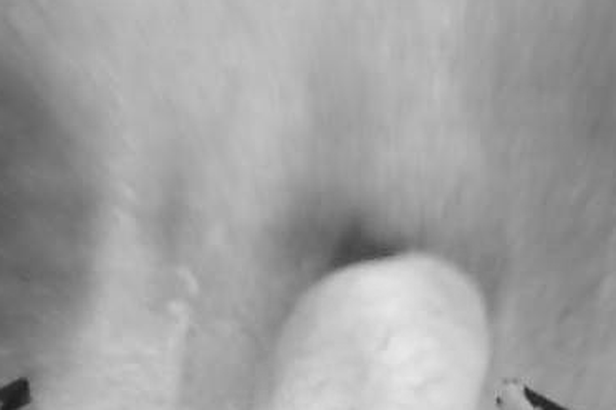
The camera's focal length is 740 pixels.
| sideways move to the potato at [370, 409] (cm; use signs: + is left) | -2.5 |
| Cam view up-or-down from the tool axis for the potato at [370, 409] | down |
